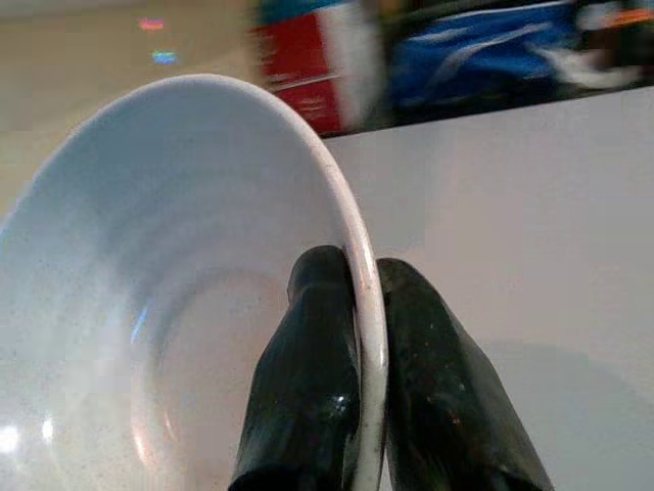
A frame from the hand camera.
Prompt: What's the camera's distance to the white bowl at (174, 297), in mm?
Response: 148

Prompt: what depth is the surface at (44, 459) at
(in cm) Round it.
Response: 13

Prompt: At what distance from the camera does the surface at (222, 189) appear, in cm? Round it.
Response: 13

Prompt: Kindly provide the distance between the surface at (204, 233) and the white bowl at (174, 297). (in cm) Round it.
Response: 3

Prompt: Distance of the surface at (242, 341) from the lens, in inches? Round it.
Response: 5

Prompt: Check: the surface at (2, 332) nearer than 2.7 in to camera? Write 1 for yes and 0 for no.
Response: 0

